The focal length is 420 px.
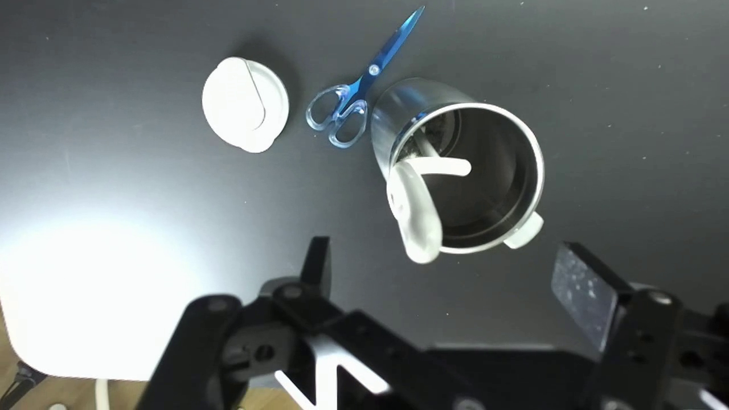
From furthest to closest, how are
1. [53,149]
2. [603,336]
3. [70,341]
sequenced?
1. [70,341]
2. [53,149]
3. [603,336]

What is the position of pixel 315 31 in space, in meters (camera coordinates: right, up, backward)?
(-0.051, 0.176, -0.417)

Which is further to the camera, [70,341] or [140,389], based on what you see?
[140,389]

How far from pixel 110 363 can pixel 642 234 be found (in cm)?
68.2

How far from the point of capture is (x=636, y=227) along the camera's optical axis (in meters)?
0.49

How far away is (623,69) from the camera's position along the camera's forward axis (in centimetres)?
43.0

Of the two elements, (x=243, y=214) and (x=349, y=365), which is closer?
(x=349, y=365)

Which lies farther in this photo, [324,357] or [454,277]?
[454,277]

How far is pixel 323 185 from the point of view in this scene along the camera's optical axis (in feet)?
1.54

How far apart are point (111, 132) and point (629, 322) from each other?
0.50 meters

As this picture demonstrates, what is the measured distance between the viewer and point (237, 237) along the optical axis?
0.49m

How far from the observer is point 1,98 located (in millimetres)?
436

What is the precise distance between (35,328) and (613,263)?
28.42 inches

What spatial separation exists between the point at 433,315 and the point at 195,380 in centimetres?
47.0

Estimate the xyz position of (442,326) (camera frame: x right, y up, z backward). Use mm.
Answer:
(96, -152, -530)

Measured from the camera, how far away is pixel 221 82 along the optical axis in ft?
1.38

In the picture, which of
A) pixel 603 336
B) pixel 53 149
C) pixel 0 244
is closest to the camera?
pixel 603 336

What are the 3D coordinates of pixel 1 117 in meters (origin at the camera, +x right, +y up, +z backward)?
(-0.386, 0.095, -0.443)

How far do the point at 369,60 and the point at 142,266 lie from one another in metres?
0.36

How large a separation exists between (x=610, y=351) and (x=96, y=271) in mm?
563

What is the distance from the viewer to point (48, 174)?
46.4cm

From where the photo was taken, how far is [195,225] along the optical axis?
19.07 inches

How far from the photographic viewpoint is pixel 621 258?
0.50m
